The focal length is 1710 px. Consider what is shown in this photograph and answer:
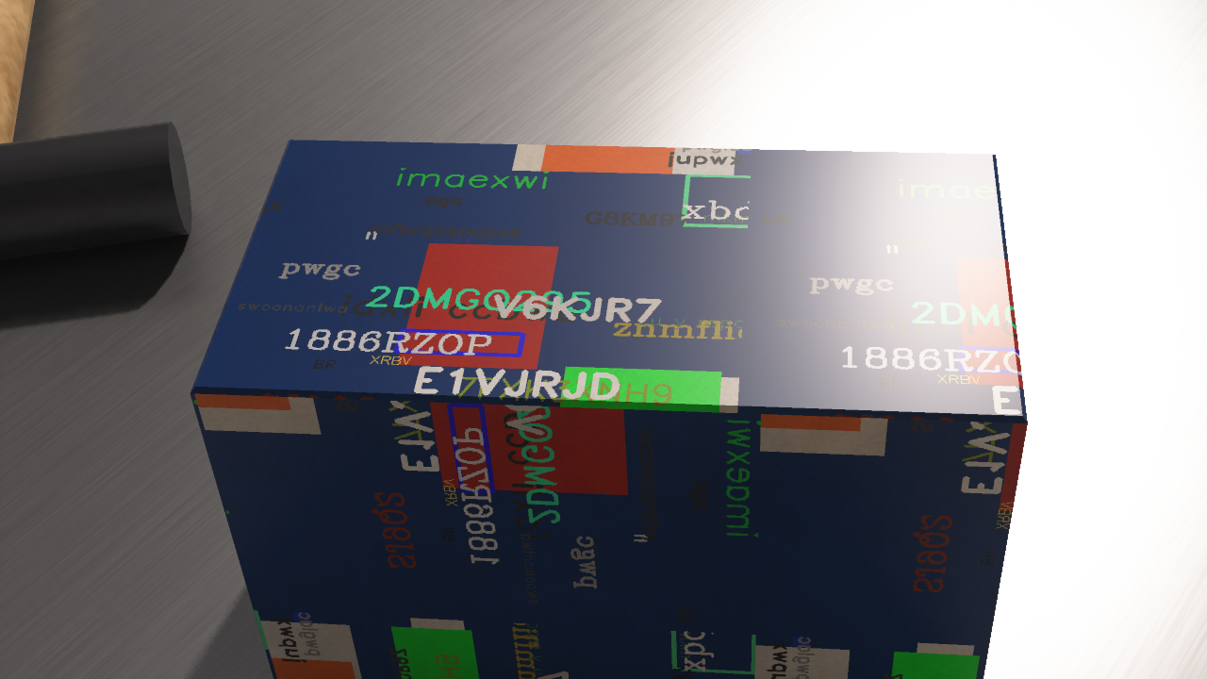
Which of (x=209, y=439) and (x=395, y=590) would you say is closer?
(x=209, y=439)

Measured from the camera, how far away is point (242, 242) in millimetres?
410

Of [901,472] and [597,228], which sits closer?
[901,472]

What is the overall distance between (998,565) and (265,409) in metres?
0.118

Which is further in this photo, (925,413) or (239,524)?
(239,524)

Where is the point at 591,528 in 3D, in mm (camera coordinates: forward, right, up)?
(277, -2, -31)

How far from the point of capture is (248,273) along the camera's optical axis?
0.284 meters

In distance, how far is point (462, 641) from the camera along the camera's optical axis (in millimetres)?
301

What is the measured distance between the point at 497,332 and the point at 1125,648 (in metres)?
0.132

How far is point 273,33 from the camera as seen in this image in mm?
478

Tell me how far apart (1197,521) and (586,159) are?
0.458ft

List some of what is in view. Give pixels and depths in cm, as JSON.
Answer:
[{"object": "box", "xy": [620, 412], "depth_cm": 25.8}]

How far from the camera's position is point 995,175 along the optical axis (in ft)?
0.965

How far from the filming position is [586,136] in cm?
43.5

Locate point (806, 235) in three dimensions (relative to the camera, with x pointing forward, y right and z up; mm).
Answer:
(285, 34, 17)

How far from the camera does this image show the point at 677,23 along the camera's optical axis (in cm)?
47.2

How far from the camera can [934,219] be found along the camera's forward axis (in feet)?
0.939

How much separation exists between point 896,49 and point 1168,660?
203 millimetres
